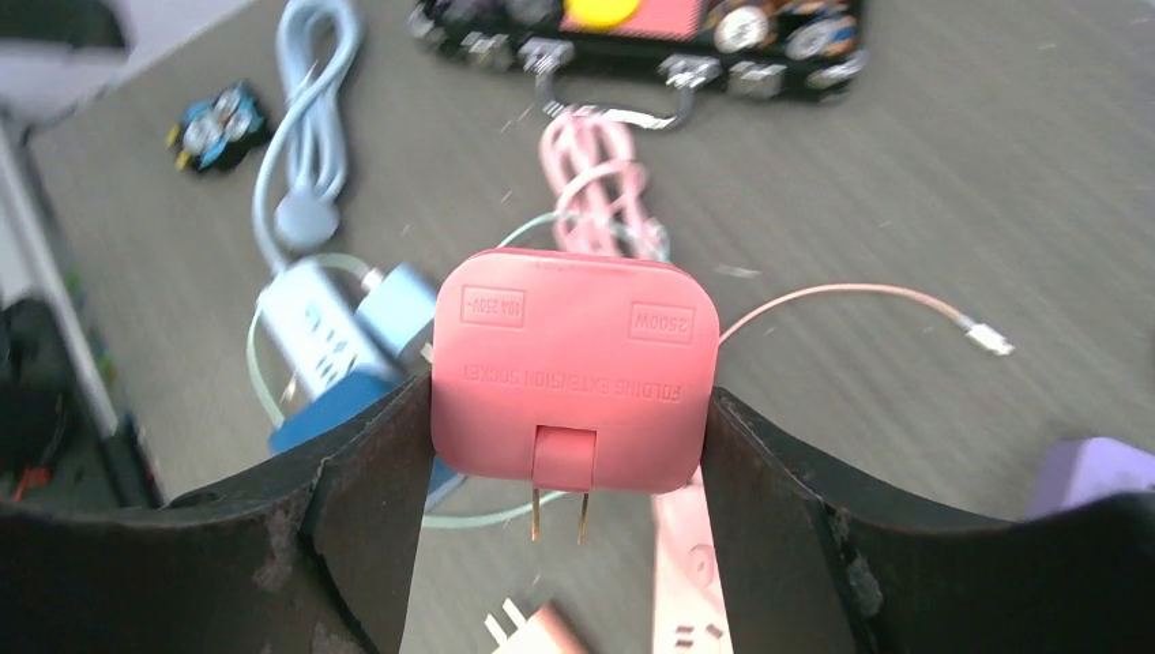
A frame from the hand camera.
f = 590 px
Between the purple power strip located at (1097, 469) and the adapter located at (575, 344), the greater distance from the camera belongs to the purple power strip.
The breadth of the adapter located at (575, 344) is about 2.5 inches.
